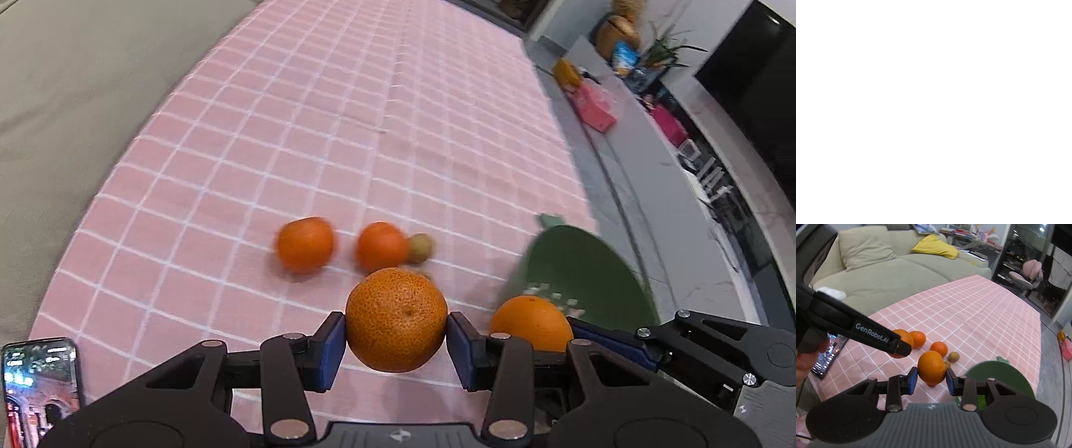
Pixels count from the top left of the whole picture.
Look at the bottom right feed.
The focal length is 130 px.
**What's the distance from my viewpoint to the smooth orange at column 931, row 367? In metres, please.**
0.125

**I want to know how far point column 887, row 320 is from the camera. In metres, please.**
0.387

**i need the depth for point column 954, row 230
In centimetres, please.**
133.1

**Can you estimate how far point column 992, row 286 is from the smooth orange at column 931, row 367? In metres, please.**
0.888

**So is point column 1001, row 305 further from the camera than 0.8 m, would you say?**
no

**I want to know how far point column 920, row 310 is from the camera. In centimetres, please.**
44.8

